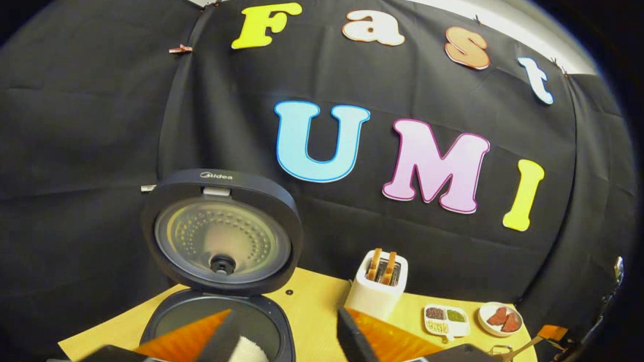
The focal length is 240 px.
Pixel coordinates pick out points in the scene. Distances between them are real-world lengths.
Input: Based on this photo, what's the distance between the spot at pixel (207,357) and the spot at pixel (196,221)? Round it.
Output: 0.24 m
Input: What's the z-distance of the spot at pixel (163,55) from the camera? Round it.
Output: 0.71 m
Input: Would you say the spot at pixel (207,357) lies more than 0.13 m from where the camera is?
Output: no
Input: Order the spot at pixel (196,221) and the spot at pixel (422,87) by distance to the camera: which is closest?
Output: the spot at pixel (196,221)
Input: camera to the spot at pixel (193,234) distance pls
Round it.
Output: 0.29 m
